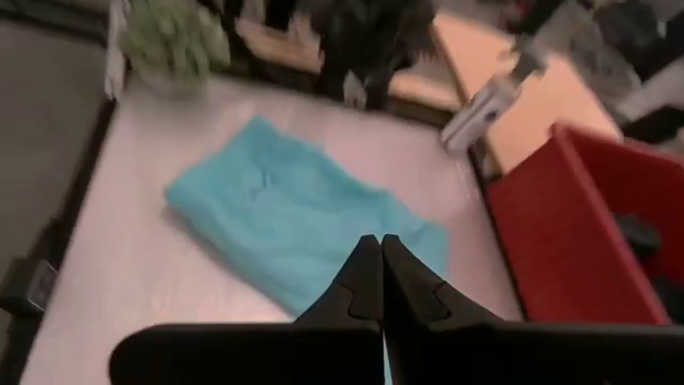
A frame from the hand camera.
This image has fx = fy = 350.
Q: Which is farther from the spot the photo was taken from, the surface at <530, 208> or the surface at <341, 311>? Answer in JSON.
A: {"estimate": "surface at <530, 208>"}
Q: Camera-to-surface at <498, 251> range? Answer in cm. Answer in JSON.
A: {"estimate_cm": 69.0}
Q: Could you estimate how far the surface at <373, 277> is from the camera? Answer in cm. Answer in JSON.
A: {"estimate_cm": 7.6}
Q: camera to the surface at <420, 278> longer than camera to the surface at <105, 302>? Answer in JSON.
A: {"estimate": false}
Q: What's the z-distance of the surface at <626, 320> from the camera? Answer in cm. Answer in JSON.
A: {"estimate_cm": 44.3}
